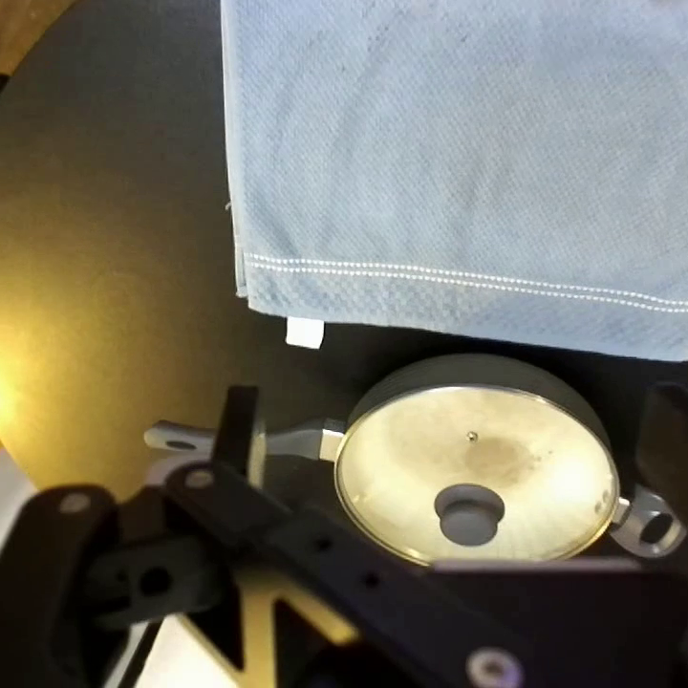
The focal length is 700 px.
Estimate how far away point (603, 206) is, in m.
0.553
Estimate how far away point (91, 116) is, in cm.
59.1
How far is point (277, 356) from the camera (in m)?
0.713
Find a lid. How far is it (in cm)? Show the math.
Pixel: (475, 471)
Opposite edges: (335, 476), (614, 471)
Size in the image = sqrt((614 - 335)^2 + (476 - 471)^2) = 279 px
True size: about 25.9 cm
Distance from the camera = focal length * true size / size in the image = 700 * 25.9 / 279 = 65.0 cm
